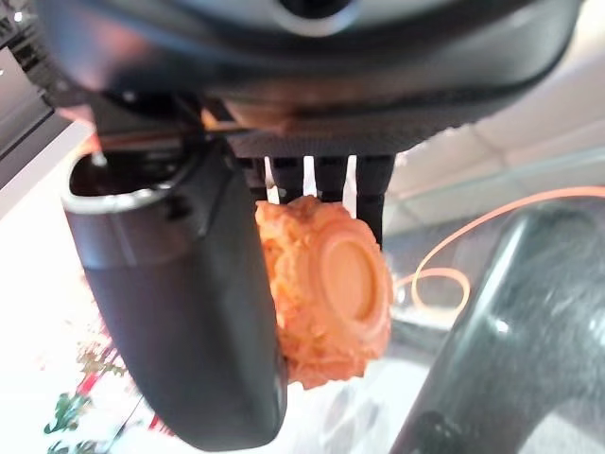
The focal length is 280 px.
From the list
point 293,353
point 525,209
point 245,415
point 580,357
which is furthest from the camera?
point 525,209

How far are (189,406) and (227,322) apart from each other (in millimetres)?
24

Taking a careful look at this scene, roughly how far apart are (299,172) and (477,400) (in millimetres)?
200

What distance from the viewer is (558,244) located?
0.718ft

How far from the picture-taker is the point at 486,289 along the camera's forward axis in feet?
0.807

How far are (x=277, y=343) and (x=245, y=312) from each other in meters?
0.025

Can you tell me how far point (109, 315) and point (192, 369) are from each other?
0.020 meters

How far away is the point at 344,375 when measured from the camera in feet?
0.323

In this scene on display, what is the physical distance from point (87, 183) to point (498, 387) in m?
0.249

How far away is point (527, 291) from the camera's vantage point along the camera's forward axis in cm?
21.6

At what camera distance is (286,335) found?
0.095m

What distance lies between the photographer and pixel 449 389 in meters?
0.219

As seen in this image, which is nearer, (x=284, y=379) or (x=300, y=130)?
(x=300, y=130)

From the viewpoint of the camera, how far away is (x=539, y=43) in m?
0.047

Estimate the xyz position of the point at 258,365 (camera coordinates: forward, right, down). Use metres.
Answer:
(0.070, -0.011, 0.032)

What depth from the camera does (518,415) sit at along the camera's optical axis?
6.83 inches

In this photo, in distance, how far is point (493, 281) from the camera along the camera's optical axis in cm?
24.6

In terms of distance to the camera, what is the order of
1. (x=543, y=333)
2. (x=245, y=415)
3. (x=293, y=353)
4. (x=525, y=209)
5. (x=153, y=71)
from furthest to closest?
(x=525, y=209), (x=543, y=333), (x=293, y=353), (x=245, y=415), (x=153, y=71)

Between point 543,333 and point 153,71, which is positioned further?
point 543,333

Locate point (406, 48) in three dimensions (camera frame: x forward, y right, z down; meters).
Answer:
(0.043, 0.016, -0.028)

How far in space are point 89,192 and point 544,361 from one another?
0.246 meters

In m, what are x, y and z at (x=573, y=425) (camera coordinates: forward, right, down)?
(0.149, 0.145, 0.101)

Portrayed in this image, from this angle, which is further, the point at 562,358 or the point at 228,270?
the point at 562,358
